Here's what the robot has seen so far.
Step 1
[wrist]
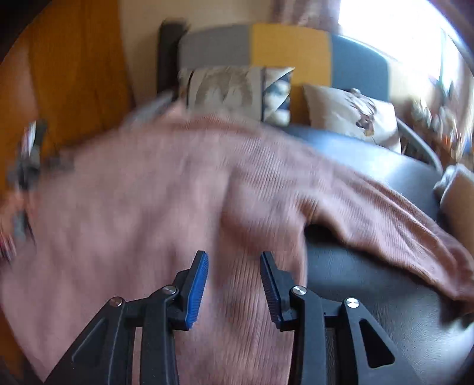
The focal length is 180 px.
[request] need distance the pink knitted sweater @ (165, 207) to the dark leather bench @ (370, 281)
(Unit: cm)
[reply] 21.2 centimetres
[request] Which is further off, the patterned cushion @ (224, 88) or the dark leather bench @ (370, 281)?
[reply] the patterned cushion
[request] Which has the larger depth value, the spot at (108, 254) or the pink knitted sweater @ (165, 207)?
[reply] the pink knitted sweater @ (165, 207)
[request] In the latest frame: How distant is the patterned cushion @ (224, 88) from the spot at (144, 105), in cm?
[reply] 33.5 centimetres
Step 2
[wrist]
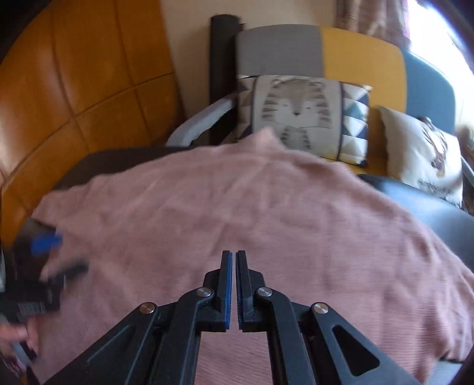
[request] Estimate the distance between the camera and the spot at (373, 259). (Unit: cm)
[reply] 12.0 centimetres
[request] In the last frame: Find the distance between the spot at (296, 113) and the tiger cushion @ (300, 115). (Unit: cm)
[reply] 1.3 centimetres
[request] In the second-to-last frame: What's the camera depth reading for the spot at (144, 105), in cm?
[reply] 57.1 centimetres
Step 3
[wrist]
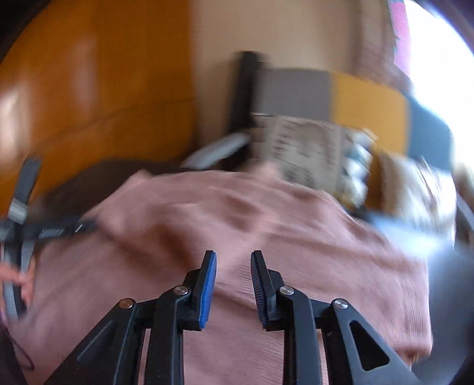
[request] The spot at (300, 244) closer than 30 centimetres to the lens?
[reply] yes
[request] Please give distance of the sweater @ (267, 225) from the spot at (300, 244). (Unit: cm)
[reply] 5.7 centimetres
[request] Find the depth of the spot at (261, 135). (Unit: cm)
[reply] 71.1 centimetres
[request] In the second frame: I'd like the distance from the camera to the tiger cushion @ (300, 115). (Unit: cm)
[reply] 53.8 centimetres
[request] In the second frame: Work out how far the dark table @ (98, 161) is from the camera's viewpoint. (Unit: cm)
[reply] 40.8 centimetres
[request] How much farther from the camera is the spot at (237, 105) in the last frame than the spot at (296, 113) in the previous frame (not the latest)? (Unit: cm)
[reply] 32.1 centimetres
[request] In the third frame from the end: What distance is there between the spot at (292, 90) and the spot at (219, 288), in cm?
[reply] 85.0 centimetres
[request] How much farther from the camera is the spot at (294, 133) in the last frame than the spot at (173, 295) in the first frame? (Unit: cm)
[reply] 58.1 centimetres
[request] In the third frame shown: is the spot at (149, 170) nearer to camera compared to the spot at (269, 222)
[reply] no
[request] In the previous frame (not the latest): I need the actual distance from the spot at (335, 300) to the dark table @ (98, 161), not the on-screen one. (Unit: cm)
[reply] 58.8 centimetres
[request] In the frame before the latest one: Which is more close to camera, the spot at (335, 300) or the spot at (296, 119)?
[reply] the spot at (335, 300)
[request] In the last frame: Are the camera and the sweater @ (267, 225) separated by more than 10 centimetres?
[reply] yes
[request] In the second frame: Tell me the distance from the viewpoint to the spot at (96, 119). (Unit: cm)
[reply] 59.4 centimetres
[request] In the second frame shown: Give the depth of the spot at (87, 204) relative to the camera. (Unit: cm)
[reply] 24.3 centimetres
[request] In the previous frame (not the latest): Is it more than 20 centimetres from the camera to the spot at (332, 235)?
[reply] no
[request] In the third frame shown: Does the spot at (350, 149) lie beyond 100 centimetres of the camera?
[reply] no
